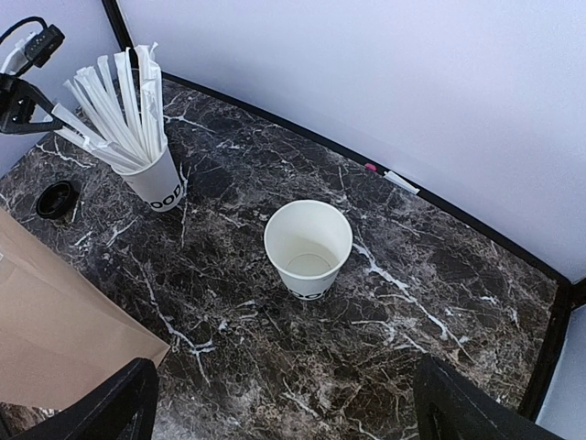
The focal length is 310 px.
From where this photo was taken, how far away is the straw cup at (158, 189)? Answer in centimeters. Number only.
42.6
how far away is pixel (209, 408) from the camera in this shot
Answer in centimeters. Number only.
31.8
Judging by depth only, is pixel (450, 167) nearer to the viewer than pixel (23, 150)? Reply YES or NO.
YES
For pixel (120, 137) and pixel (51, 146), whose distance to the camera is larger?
pixel (51, 146)
